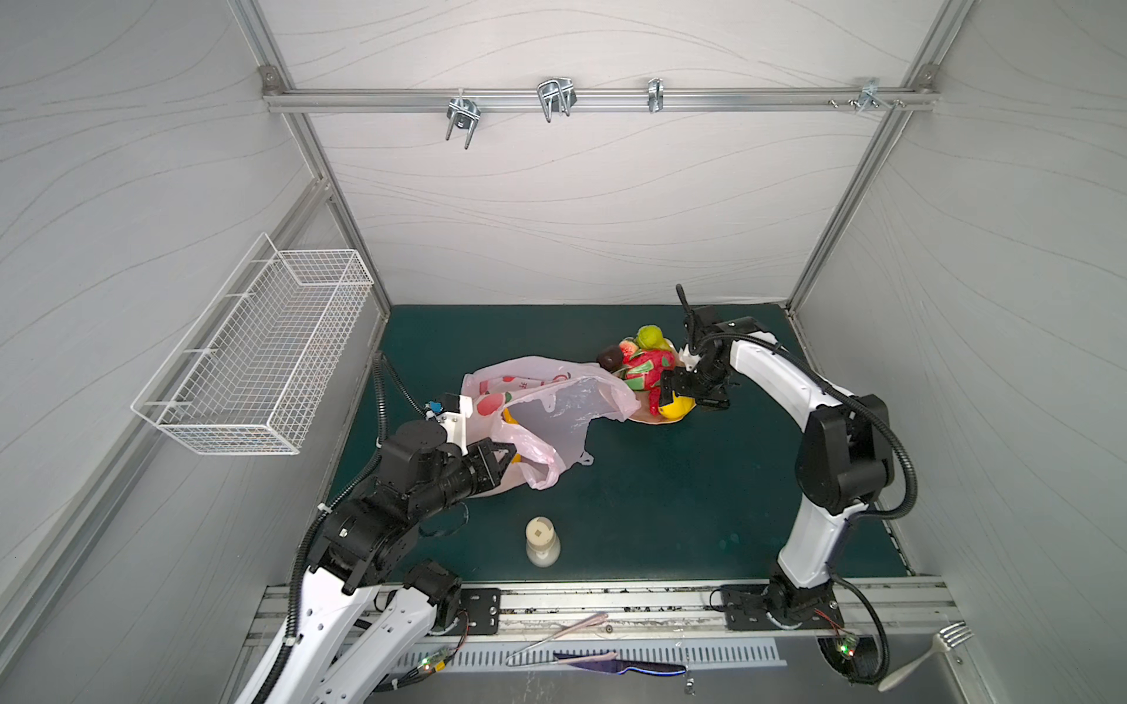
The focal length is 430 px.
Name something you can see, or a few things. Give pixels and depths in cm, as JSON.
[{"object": "small beige bottle", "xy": [543, 547], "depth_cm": 73.7}, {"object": "pink clear tongs", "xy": [580, 624], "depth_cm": 73.3}]
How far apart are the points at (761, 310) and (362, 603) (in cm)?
119.0
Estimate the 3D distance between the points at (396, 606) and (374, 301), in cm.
85.1
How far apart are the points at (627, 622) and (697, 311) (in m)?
0.56
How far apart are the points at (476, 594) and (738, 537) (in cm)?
50.5
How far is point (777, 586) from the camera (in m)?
0.67
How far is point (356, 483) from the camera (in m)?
0.50
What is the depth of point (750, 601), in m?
0.76
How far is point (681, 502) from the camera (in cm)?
90.7
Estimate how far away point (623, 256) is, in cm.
118.6
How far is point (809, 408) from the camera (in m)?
0.53
